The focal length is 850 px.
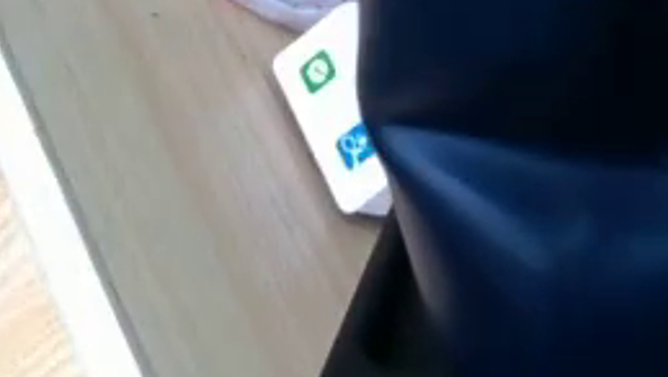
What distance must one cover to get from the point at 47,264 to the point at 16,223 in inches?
0.79

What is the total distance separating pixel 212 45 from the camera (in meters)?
0.413

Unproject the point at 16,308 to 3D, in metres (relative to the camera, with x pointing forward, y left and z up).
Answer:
(0.293, 0.096, -0.037)

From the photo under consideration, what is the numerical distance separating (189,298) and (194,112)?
0.314 ft

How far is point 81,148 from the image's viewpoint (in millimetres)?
314

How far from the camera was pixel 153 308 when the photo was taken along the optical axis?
290 mm

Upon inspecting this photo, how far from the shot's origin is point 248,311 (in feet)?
1.046

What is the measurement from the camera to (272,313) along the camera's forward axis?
0.327m

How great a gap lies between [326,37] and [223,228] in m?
0.123

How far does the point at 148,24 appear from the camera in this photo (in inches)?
15.29

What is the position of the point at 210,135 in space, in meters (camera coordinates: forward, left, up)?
(0.369, 0.049, 0.022)

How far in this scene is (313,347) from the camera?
331 millimetres

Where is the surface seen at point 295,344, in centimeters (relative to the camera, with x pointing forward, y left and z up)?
(32.4, 1.3, -5.7)

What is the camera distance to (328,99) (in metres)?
0.404

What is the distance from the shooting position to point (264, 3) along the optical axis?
17.91 inches
